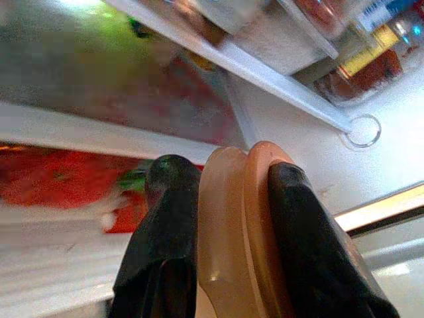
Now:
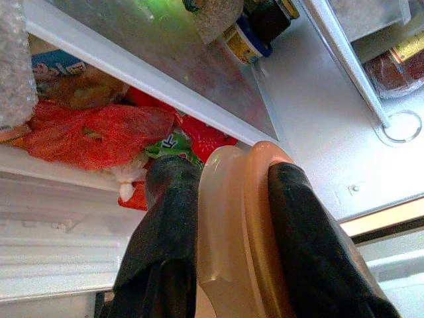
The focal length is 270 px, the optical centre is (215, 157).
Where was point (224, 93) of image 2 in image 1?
[186, 117]
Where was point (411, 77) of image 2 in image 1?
[361, 89]
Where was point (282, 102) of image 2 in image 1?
[251, 108]
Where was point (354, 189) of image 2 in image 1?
[325, 192]
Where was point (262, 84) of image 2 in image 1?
[231, 90]
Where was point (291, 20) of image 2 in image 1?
hidden
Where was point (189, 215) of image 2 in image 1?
on the gripper
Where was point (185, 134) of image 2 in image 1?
hidden
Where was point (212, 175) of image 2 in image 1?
on the gripper
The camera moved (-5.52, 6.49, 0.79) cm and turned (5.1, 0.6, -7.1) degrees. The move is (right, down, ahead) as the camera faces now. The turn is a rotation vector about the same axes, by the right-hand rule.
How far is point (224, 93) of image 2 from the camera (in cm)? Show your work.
In image 1: (186, 117)
Lens distortion: small
Without the rotation = (186, 117) rotated by (-5.1, -0.6, 7.1) degrees = (187, 138)
Disparity in y = 138 - 93 = 45 px
Pixels from centre = 138 - 157 = -19 px
Depth = (focal length · move down - pixels from centre · move ahead) / disparity = (270 · 6.49 - (-19) · 0.79) / 45 = (1752.3 - (-15.01)) / 45 = 1767.31 / 45 = 39.3 cm
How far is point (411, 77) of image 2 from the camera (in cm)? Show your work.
In image 1: (361, 89)
Lens distortion: small
Without the rotation = (361, 89) rotated by (-5.1, -0.6, 7.1) degrees = (361, 132)
Disparity in y = 132 - 77 = 55 px
Pixels from centre = 132 - 157 = -25 px
Depth = (focal length · move down - pixels from centre · move ahead) / disparity = (270 · 6.49 - (-25) · 0.79) / 55 = (1752.3 - (-19.75)) / 55 = 1772.05 / 55 = 32.2 cm
